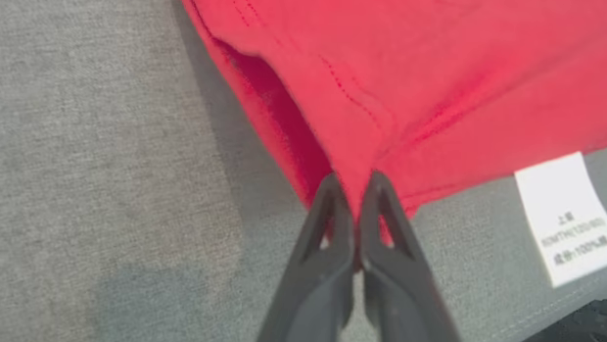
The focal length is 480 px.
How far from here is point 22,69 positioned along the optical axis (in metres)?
0.18

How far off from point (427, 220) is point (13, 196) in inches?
6.29

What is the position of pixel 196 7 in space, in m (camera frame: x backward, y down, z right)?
(-0.185, -0.062, -0.040)

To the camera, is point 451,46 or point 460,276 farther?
point 460,276

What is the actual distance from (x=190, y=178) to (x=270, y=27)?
2.52 inches

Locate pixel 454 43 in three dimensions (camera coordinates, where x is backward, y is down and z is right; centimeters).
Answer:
(-18.2, -5.0, 5.9)

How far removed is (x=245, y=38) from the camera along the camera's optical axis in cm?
17.3

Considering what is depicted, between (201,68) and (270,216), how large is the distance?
0.06 m

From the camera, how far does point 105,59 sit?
0.18m

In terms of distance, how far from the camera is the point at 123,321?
0.593 ft

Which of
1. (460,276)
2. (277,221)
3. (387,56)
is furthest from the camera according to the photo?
(460,276)

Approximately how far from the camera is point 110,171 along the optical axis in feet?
0.60

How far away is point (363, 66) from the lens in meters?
0.17

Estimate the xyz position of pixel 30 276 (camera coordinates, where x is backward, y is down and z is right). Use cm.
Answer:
(-17.4, 3.4, -8.8)

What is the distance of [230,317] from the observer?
0.628 feet

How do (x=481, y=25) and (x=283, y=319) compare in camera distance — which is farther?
(x=481, y=25)

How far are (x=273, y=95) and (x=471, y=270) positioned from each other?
0.423 feet

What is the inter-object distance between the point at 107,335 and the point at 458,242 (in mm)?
147

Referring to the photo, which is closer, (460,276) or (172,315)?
(172,315)

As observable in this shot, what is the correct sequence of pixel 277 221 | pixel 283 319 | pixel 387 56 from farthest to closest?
1. pixel 277 221
2. pixel 387 56
3. pixel 283 319

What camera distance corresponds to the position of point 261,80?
0.17m

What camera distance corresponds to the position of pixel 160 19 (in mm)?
192
